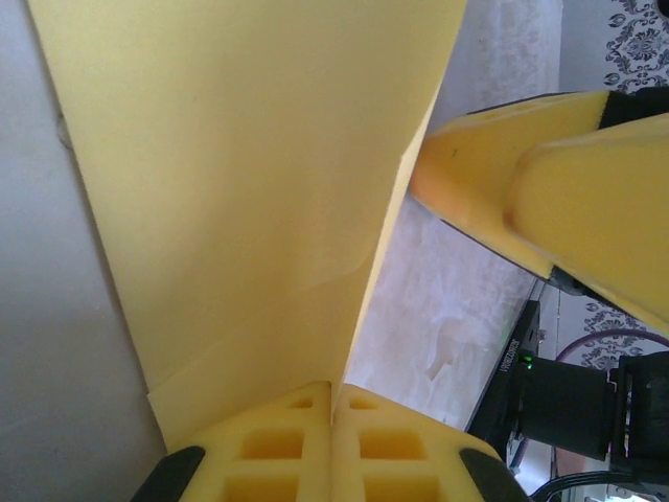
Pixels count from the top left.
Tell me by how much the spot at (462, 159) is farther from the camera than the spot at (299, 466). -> Subtracting the depth of the spot at (299, 466) from that of the spot at (462, 159) gives 4.9cm.
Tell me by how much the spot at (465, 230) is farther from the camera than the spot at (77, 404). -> Subtracting the depth of the spot at (77, 404) from that of the spot at (465, 230) gives 5.7cm.
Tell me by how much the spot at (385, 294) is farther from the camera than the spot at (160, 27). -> Subtracting the depth of the spot at (160, 27) from that of the spot at (385, 294) gives 7.5cm.
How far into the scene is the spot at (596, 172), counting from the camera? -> The spot at (596, 172) has a depth from the camera of 6.4cm.
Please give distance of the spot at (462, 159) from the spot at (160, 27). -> A straight line from the spot at (462, 159) to the spot at (160, 27) would be 7.7cm long.
